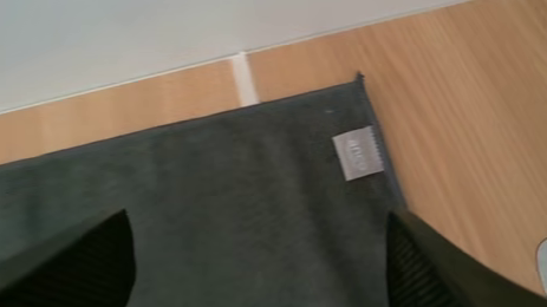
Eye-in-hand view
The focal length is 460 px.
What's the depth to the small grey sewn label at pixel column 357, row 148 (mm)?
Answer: around 292 mm
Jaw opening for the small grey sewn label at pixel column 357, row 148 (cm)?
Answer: around 2.5 cm
